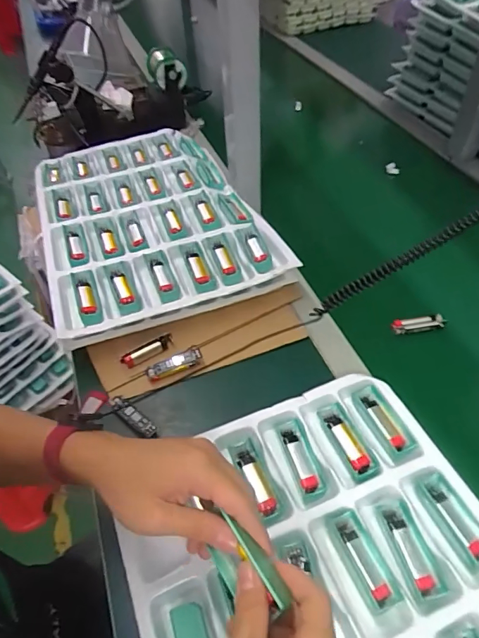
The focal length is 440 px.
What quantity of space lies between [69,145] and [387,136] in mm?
867

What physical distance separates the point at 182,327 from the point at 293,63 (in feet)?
3.566

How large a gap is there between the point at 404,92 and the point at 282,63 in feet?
1.632

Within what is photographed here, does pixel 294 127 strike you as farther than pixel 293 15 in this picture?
Yes

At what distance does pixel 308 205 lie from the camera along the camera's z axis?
5.570 feet

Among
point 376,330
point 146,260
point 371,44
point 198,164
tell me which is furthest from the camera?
point 371,44

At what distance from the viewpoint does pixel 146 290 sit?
57.0 centimetres

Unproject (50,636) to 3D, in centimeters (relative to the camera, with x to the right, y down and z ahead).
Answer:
(-14.7, 24.6, 34.1)

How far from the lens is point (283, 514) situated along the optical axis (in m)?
0.411

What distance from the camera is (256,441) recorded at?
1.510 ft

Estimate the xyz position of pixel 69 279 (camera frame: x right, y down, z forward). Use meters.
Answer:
(-0.224, -0.051, 0.579)

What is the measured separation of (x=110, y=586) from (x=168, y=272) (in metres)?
0.354

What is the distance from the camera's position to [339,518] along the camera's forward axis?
0.407 m

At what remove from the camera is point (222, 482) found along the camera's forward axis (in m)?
0.305

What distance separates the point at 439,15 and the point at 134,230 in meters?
0.720

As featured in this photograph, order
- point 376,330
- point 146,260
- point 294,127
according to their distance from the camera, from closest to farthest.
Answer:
point 146,260, point 376,330, point 294,127

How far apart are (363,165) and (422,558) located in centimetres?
132.9

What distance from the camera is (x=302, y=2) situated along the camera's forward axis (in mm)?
1262

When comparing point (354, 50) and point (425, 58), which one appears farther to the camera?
point (354, 50)

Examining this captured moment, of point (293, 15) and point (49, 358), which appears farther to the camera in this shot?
point (293, 15)

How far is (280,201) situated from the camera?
5.768ft

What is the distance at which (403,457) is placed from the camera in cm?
44.6

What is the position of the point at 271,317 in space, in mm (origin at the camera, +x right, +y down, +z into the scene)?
(44, -2, 600)
